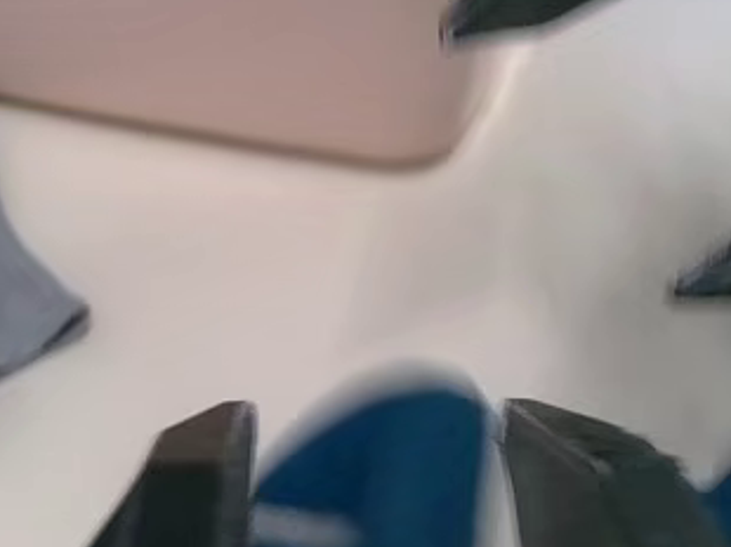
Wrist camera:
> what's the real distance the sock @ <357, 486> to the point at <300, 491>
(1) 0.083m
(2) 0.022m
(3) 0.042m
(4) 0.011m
4
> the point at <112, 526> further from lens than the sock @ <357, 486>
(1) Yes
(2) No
2
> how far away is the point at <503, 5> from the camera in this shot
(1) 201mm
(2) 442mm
1
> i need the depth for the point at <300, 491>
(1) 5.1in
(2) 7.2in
2
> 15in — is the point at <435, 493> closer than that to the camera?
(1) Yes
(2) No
1
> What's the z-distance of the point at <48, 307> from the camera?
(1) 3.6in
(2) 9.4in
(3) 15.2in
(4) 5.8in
2
